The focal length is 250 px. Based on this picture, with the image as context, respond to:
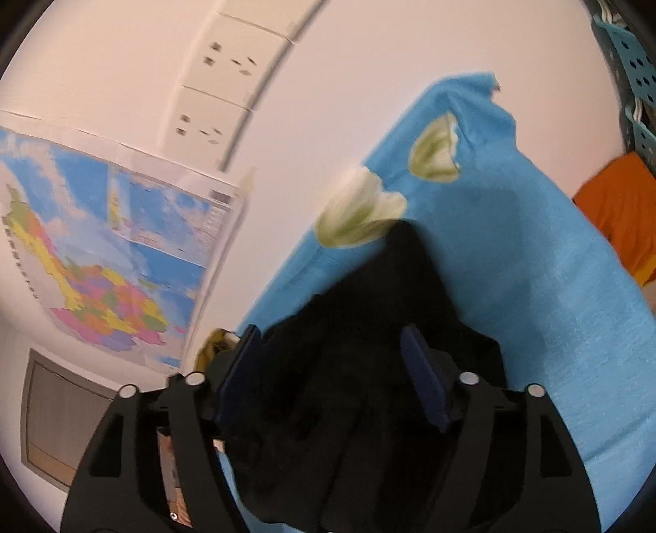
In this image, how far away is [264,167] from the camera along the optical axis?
27.1 centimetres

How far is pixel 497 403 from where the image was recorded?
60 mm

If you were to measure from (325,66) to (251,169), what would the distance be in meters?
0.14

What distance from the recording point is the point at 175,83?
0.17 metres

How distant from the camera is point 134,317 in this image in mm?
486

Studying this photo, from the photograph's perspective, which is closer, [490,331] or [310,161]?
[490,331]

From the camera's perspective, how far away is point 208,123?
21.7cm

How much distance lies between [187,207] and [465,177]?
0.33 meters

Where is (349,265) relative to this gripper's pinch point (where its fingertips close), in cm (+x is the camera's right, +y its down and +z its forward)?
(2.6, -3.4, 22.7)

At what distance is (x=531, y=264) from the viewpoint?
0.12 metres

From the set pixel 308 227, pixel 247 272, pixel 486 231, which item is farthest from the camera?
pixel 247 272

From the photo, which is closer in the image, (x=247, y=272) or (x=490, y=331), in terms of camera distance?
(x=490, y=331)

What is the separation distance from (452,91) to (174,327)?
0.70 metres

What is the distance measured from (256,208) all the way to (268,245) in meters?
0.07

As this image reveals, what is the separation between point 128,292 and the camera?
0.41 meters

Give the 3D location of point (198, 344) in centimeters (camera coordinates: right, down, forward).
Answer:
(-36.0, 21.9, 60.0)

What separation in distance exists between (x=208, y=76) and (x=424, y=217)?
0.855 ft

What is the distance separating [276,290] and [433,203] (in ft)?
0.96

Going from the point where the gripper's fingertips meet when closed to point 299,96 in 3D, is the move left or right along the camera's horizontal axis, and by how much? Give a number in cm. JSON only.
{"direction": "left", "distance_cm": 3.3}

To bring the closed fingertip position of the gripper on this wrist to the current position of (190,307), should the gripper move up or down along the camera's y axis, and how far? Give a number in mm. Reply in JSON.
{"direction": "down", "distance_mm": 54}

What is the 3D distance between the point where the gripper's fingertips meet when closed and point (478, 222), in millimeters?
139

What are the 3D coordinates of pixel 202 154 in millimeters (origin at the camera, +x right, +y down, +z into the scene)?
(-146, -126, 244)

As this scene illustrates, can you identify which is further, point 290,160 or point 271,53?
point 290,160

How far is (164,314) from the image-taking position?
1.571ft

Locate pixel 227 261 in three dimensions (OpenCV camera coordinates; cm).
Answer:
(-16.4, -0.5, 38.0)

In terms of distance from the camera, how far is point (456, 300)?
170 mm

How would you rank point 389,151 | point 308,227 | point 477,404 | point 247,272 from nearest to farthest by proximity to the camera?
point 477,404 < point 389,151 < point 308,227 < point 247,272
